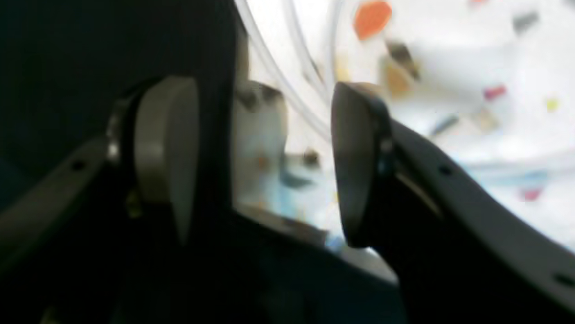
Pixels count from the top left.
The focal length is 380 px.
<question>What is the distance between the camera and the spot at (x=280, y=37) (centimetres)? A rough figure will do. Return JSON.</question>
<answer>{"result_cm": 14}</answer>
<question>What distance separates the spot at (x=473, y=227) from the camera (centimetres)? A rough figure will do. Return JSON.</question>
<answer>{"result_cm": 7}</answer>
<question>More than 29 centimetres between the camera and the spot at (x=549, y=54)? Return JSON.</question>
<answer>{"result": false}</answer>
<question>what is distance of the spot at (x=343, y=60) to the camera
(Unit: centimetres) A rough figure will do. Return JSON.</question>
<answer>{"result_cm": 14}</answer>
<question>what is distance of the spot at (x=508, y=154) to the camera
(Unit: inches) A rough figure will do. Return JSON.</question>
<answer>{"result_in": 5}</answer>
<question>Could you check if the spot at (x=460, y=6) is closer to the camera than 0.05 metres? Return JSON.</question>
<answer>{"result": false}</answer>
